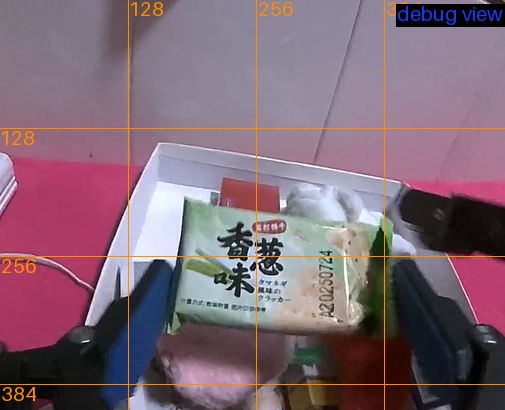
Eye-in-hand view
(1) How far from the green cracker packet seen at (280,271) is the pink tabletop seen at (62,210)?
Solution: 9.3 inches
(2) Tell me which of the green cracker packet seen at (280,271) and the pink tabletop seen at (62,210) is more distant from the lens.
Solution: The pink tabletop
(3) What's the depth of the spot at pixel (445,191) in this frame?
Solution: 16.0 inches
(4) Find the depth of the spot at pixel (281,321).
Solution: 4.0 inches
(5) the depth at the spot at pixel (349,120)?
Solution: 13.5 inches
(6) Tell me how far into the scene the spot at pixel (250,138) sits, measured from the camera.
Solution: 13.3 inches
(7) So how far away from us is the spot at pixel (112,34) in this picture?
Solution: 9.7 inches
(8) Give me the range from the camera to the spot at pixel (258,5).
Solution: 9.9 inches
